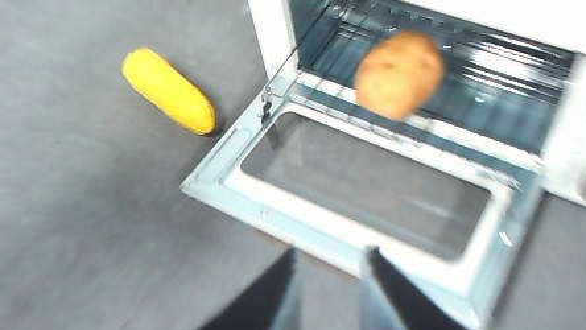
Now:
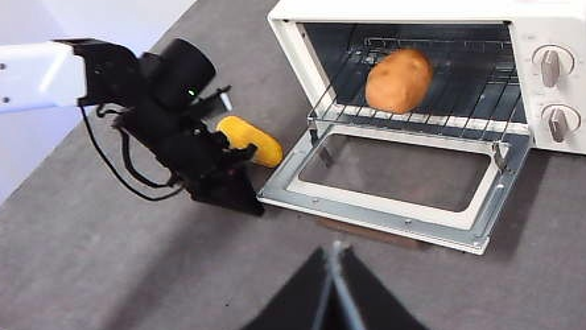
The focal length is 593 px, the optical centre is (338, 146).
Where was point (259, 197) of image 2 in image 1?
[185, 187]
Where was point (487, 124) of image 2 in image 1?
[493, 147]
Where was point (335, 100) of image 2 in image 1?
[297, 66]
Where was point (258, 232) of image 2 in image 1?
[174, 228]
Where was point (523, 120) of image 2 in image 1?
[538, 153]
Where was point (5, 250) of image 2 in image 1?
out of view
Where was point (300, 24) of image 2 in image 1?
out of view
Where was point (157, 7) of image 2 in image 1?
out of view
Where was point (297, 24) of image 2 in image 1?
out of view
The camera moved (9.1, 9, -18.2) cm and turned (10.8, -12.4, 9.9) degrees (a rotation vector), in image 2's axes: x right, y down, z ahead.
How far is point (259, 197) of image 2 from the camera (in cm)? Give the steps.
Match in image 1: (185, 187)
Lens distortion: small
Without the rotation = (185, 187) rotated by (-10.8, 12.4, -9.9) degrees = (332, 314)
Parallax in y = 314 − 197 = 117 px
Pixels from centre = 314 − 146 = 168 px
Depth = (focal length × move down − pixels from centre × move ahead) / parallax = (593 × 9 − 168 × (-18.2)) / 117 = (5337 − (-3057.6)) / 117 = 8394.6 / 117 = 71.7 cm
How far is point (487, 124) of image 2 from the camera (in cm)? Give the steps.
Match in image 1: (493, 147)
Lens distortion: small
Without the rotation = (493, 147) rotated by (-10.8, 12.4, -9.9) degrees = (652, 223)
Parallax in x = 652 − 487 = 165 px
Pixels from centre = 652 − 338 = 314 px
Depth = (focal length × move right − pixels from centre × move ahead) / parallax = (593 × 9.1 − 314 × (-18.2)) / 165 = (5396.3 − (-5714.8)) / 165 = 11111.1 / 165 = 67.3 cm
